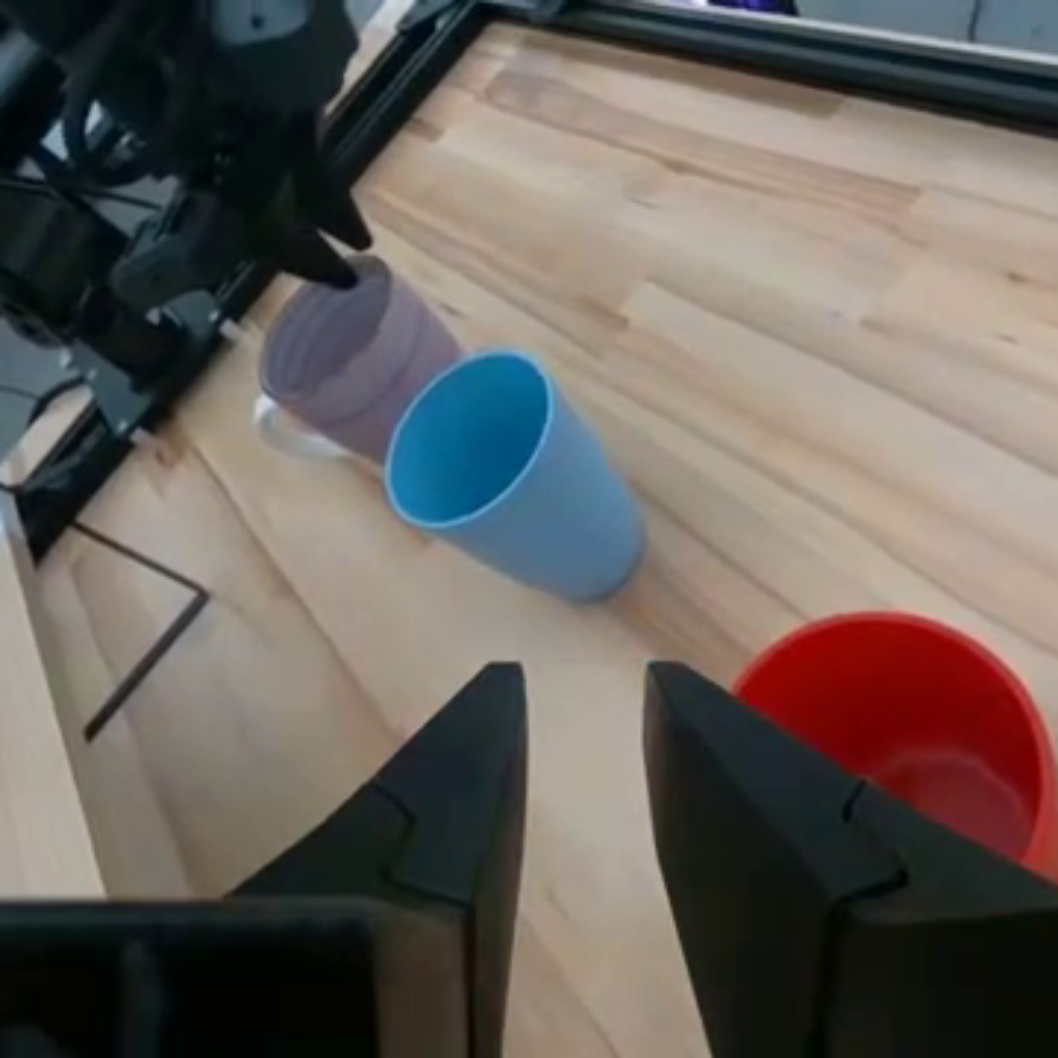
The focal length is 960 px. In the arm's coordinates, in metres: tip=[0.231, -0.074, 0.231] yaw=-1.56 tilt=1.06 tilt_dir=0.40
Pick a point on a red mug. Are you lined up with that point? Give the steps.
Red mug: at (877, 686)
Going straight down, the gripper lands at: (1011, 979)
Gap right in the image ≈ -0.008 m
Gap up in the image ≈ 0.075 m
Image right, in the arm's axes = (cos(yaw), sin(yaw)) = (cos(-1.56), sin(-1.56)) = (0.011, -1.000)
Image up, in the arm's axes = (-sin(yaw), cos(yaw)) = (1.000, 0.011)
Move = gap right × image right + gap up × image up = -0.008 × (0.011, -1.000) + 0.075 × (1.000, 0.011) = (0.075, 0.009) m
New position = tip + move = (0.231, -0.074) + (0.075, 0.009) = (0.306, -0.065) m
Distance to move = √(0.075² + 0.009²) = 0.076 m
Lined up (within 0.02 m)? 0.076 ≥ 0.02, so no
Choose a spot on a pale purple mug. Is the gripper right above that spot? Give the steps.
Pale purple mug: at (360, 342)
Going straight down, the gripper lands at: (1011, 979)
Gap right in the image ≈ -0.190 m
Gap up in the image ≈ 0.273 m
Image right, in the arm's axes = (cos(yaw), sin(yaw)) = (cos(-1.56), sin(-1.56)) = (0.011, -1.000)
Image up, in the arm's axes = (-sin(yaw), cos(yaw)) = (1.000, 0.011)
Move = gap right × image right + gap up × image up = -0.190 × (0.011, -1.000) + 0.273 × (1.000, 0.011) = (0.271, 0.193) m
New position = tip + move = (0.231, -0.074) + (0.271, 0.193) = (0.502, 0.119) m
Distance to move = √(0.271² + 0.193²) = 0.333 m
Lined up (within 0.02 m)? 0.333 ≥ 0.02, so no
